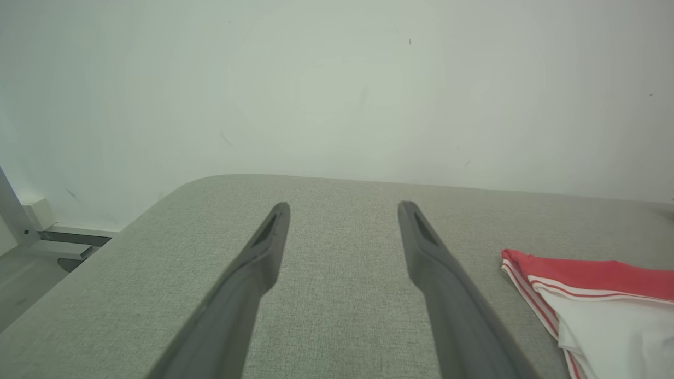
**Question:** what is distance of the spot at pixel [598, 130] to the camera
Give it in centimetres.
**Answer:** 58.4 centimetres

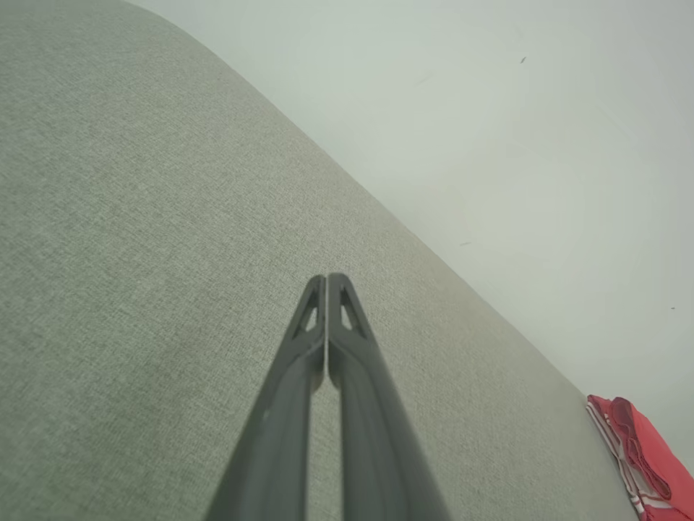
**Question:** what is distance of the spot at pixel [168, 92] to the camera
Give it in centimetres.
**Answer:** 27.4 centimetres

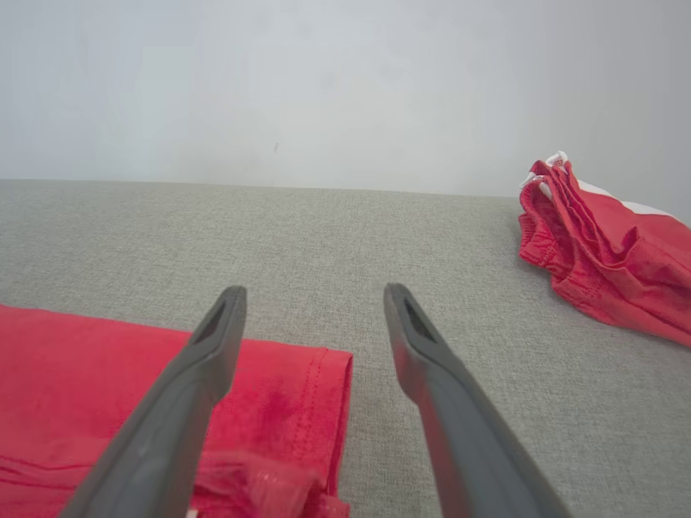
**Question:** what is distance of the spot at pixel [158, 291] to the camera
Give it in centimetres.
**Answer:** 23.1 centimetres

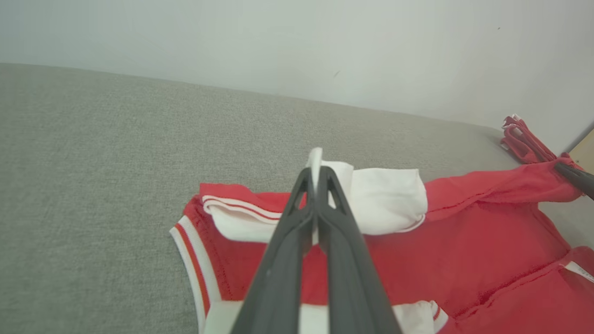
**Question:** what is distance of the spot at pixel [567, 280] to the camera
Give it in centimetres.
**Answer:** 25.2 centimetres

